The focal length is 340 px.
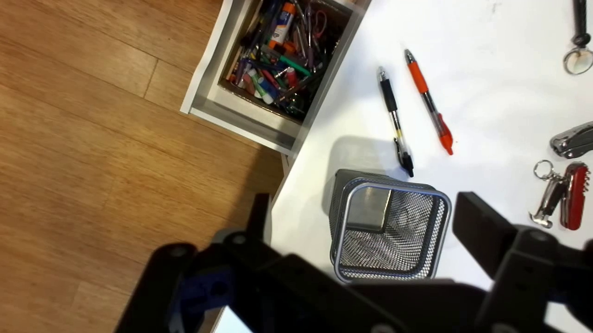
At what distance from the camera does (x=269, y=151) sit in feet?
3.855

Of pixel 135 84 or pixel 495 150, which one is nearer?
pixel 495 150

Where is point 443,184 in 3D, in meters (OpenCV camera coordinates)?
(0.188, 0.020, 0.442)

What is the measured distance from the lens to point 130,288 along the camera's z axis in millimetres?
1244

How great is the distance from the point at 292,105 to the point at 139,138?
643 millimetres

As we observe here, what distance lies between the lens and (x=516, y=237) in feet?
0.389

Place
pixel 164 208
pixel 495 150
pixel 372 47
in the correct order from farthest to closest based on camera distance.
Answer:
pixel 164 208 > pixel 495 150 > pixel 372 47

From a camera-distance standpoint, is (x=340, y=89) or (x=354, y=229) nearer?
(x=340, y=89)

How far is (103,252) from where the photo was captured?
120.7 cm

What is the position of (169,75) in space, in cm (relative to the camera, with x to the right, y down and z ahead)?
(-41.6, -30.0, 109.4)

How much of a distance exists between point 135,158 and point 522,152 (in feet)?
3.586

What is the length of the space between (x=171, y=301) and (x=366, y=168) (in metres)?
0.364

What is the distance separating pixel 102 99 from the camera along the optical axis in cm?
109.4

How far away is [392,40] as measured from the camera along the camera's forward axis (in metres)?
0.400

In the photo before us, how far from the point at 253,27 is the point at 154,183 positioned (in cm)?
70.4

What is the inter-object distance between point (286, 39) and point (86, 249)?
3.385 feet

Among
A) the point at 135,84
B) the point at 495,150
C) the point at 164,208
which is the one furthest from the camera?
the point at 164,208

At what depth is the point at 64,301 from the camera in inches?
48.59

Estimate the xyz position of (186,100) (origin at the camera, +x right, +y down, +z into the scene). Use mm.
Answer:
(-216, -130, 650)

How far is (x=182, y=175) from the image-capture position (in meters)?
1.167

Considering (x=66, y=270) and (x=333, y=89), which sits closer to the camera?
(x=333, y=89)

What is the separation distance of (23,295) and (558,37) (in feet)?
5.398

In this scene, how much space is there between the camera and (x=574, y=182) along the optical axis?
0.442 m
